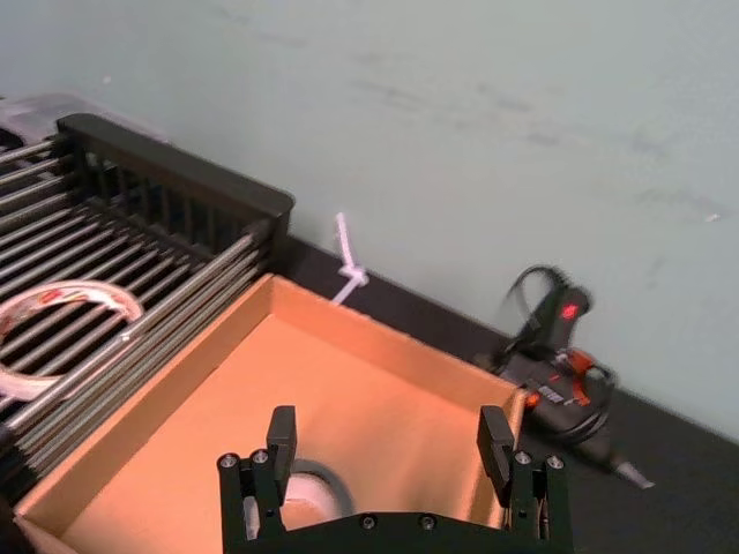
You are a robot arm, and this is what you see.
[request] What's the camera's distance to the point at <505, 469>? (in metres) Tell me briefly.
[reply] The point at <505, 469> sits 0.155 metres from the camera.
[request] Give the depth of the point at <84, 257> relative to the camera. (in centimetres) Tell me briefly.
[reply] The distance from the camera to the point at <84, 257> is 36.5 centimetres.
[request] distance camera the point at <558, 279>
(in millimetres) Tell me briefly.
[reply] The point at <558, 279> is at a depth of 354 millimetres.
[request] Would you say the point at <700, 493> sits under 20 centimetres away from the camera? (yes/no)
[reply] no
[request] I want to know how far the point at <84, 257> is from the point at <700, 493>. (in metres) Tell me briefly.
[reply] The point at <700, 493> lies at a distance from the point at <84, 257> of about 0.491 metres.
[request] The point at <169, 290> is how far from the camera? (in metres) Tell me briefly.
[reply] The distance between the lens and the point at <169, 290> is 0.358 metres.
